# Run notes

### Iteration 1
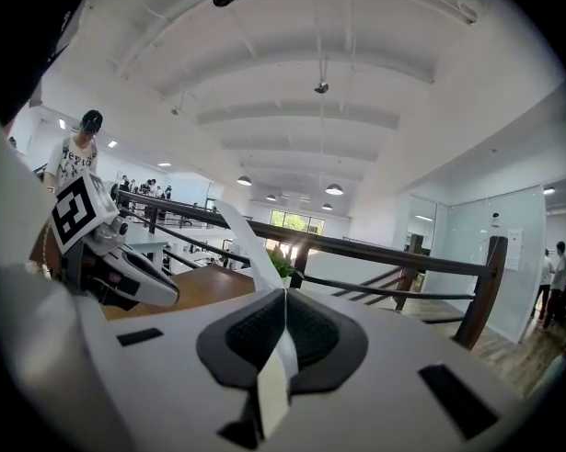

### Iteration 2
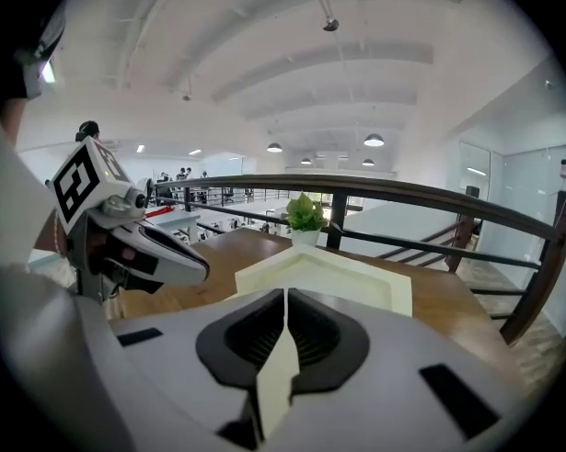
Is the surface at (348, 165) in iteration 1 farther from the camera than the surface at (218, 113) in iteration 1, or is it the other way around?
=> the surface at (348, 165) in iteration 1
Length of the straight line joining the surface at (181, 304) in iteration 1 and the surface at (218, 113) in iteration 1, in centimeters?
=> 435 cm
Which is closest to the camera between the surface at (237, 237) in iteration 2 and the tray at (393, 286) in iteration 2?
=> the tray at (393, 286) in iteration 2
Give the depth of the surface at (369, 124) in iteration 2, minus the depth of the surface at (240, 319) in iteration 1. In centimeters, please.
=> 327 cm
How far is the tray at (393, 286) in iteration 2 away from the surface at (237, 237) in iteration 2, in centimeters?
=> 58 cm
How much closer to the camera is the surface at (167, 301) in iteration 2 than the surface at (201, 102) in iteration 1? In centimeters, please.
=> 223 cm
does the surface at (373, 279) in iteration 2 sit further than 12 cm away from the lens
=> yes
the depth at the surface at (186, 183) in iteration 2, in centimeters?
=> 109 cm
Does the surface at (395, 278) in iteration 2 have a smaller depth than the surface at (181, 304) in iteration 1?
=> yes
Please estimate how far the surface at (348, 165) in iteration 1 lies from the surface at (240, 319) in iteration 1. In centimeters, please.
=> 503 cm
